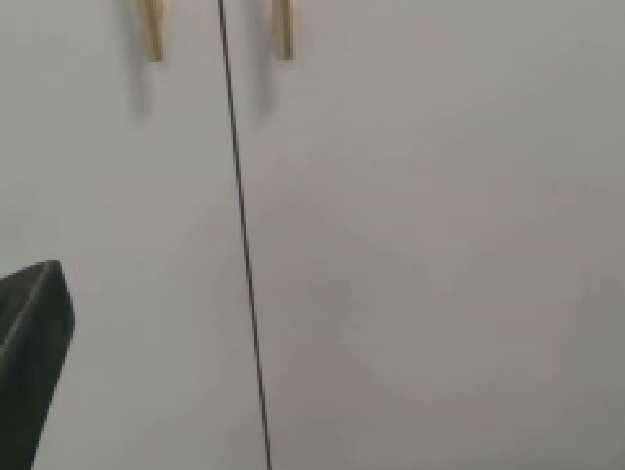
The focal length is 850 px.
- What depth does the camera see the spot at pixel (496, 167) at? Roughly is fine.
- 60 cm
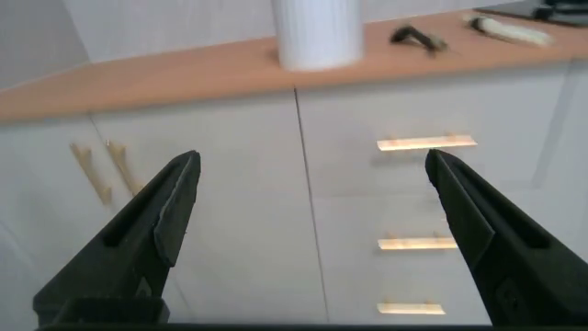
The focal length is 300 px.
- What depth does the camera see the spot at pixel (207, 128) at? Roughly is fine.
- 53 cm
